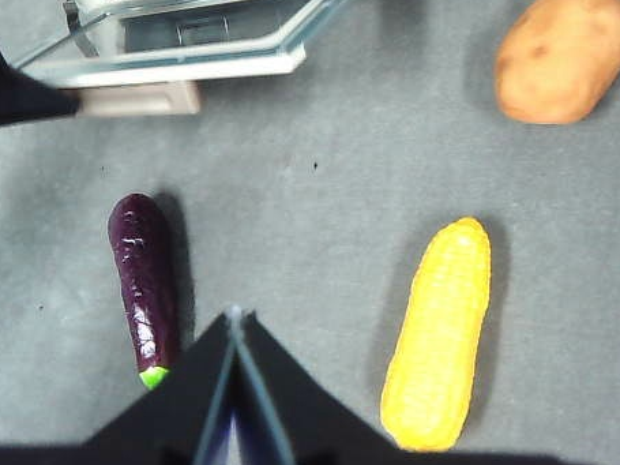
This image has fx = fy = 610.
Q: lateral offset of the eggplant from the end effector's fingertips.
2.8 inches to the left.
How far away from the viewer does the eggplant sit?
~17.9 inches.
